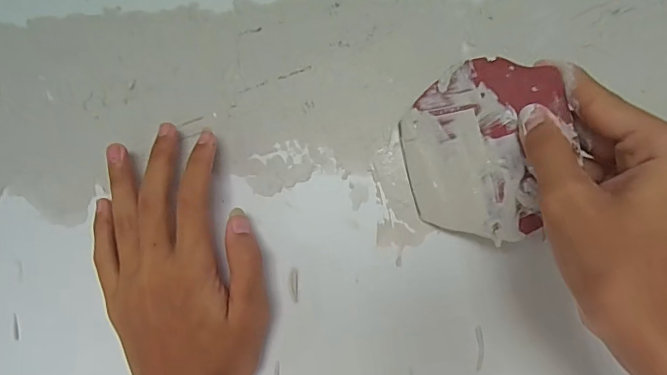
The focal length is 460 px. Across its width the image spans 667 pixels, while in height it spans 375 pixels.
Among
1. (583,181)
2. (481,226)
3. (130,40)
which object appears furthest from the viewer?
(130,40)

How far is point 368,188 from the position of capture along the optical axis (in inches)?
11.49

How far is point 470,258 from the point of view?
28.6cm

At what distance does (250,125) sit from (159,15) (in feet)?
0.296

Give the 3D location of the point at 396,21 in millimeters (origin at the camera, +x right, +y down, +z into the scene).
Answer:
(40, -105, 293)

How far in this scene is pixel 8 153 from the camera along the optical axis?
0.292 meters

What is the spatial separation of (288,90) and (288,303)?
0.439ft

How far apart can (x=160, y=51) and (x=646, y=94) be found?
11.98 inches

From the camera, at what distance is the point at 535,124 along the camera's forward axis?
0.234m

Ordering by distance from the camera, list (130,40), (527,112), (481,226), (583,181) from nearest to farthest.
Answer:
(583,181)
(527,112)
(481,226)
(130,40)

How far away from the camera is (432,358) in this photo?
11.32 inches

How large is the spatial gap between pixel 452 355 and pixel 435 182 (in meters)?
0.108

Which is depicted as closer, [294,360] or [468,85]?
[468,85]

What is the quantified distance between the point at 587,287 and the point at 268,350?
185 mm

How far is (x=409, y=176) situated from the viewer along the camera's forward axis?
28.9cm

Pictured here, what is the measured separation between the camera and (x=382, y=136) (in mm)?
292

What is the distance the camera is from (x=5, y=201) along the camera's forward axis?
29.3 cm

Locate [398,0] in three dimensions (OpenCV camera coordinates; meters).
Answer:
(0.041, -0.119, 0.293)

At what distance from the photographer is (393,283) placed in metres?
0.290

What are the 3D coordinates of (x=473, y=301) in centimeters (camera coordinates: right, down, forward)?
(8.7, 7.0, 28.6)

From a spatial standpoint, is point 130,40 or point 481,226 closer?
point 481,226

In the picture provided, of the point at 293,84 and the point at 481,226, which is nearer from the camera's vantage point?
the point at 481,226

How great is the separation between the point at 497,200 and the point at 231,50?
0.187m
